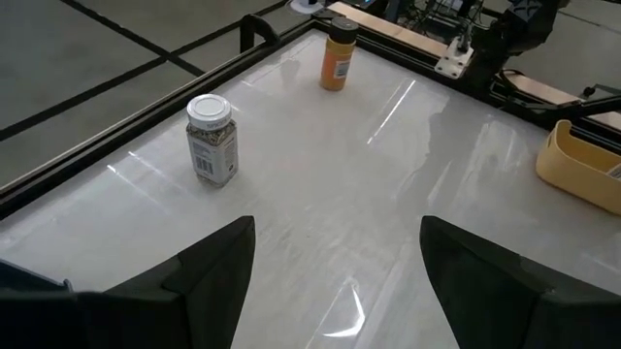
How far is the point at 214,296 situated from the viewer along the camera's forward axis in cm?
7.2

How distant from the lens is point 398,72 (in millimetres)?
640

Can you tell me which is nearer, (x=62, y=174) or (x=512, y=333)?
(x=512, y=333)

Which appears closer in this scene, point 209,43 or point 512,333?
point 512,333

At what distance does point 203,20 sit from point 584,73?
317.0 cm

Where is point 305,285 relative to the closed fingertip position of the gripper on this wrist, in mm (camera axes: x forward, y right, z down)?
(223, -18, 95)

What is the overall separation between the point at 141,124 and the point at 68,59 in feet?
6.860

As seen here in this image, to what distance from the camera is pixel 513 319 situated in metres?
0.065

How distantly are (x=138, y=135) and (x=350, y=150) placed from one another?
30.3cm

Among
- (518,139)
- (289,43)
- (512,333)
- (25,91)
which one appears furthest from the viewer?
(25,91)

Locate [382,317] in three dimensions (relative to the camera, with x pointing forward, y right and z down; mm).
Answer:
(322, 72, 144)

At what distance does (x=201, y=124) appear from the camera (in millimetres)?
318

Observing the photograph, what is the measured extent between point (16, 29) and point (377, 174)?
2.784 m

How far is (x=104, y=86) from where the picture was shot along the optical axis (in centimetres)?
182.4

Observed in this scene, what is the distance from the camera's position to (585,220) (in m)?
0.449

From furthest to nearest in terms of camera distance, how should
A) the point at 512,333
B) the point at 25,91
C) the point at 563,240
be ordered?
1. the point at 25,91
2. the point at 563,240
3. the point at 512,333

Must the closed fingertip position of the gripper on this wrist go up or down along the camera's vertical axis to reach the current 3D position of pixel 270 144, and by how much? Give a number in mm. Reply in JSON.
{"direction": "up", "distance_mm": 66}

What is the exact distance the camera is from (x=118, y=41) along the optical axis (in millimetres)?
2156

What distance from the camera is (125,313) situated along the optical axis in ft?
0.140

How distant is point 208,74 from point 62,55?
2100mm

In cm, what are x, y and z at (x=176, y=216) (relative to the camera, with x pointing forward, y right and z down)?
(36.3, -15.8, 4.5)

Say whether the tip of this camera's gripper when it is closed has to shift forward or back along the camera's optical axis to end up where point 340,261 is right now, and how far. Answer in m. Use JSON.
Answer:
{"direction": "forward", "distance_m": 0.246}

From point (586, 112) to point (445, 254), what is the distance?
0.644 meters

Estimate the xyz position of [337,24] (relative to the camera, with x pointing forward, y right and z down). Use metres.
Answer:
(0.493, 0.039, -0.241)

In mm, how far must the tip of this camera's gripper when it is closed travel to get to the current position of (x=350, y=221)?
287

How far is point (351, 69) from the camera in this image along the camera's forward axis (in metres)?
0.624
